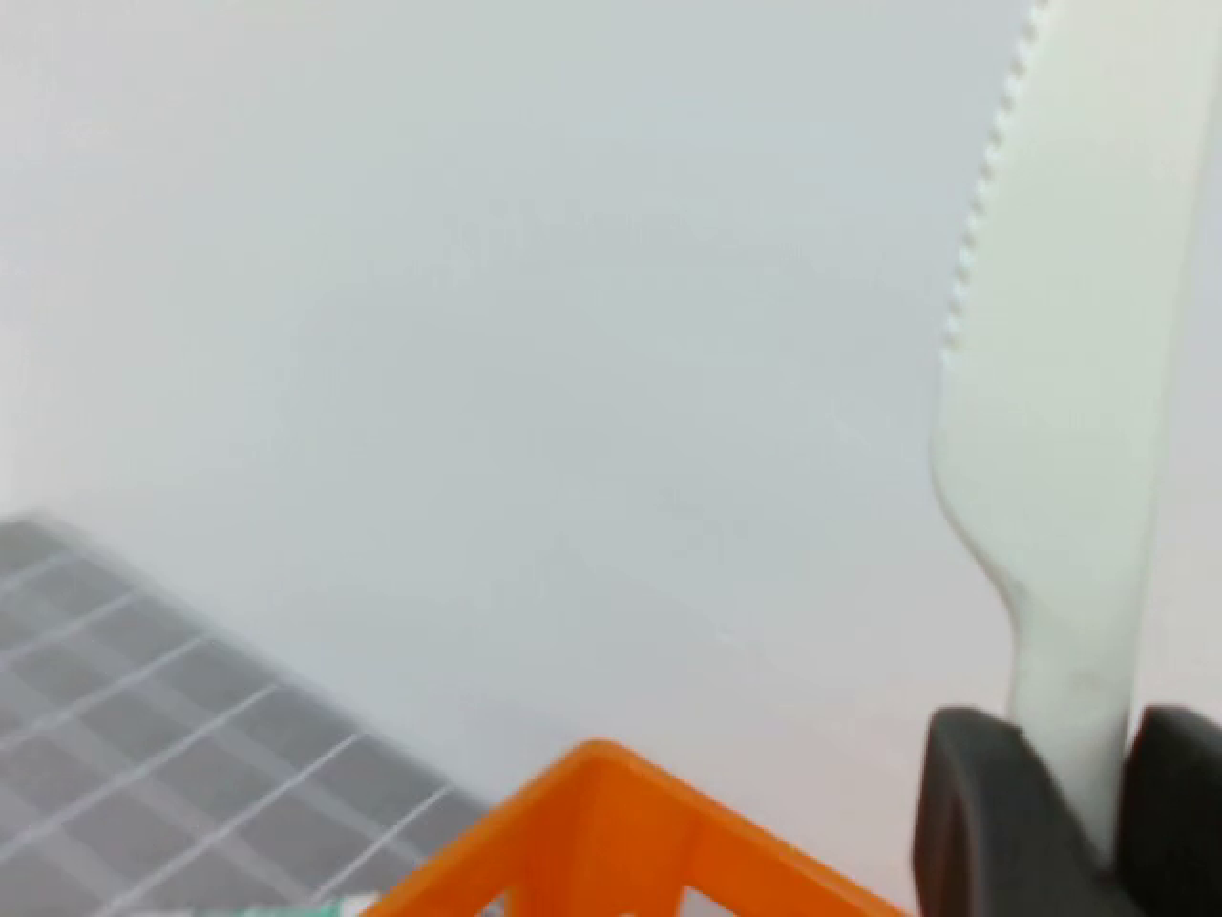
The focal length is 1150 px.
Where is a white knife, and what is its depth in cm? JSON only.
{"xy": [1066, 295], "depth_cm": 11.3}
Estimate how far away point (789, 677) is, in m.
0.404
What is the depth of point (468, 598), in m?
0.475
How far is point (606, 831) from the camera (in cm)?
33.4
